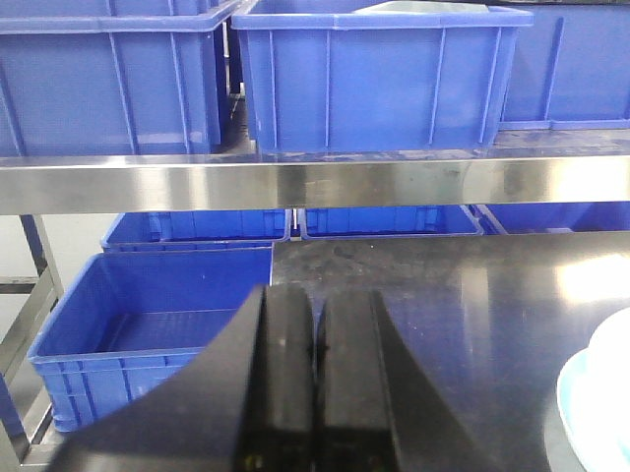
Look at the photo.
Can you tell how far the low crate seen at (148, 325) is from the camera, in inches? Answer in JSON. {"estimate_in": 43.3}
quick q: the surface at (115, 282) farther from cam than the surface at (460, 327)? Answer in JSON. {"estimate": true}
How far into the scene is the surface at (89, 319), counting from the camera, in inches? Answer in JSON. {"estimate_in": 39.1}
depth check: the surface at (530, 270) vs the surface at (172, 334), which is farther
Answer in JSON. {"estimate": "surface at (172, 334)"}
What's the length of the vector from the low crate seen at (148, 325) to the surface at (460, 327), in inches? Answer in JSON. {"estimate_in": 32.5}
